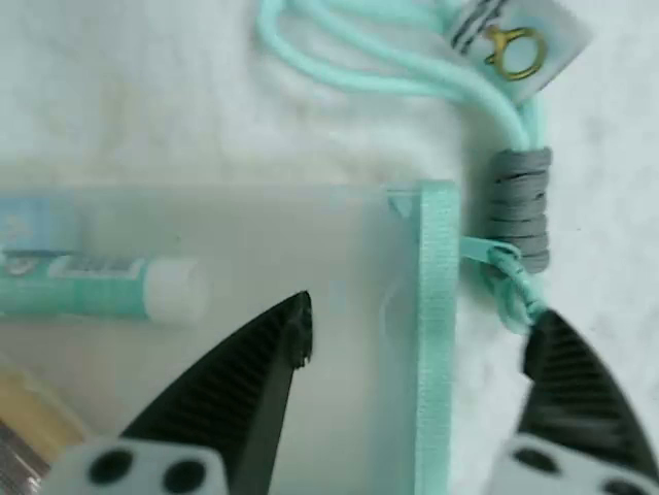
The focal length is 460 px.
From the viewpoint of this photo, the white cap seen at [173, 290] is 16.6 cm away.
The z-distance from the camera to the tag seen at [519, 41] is 16.1 cm.
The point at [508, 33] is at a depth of 16.1 cm.
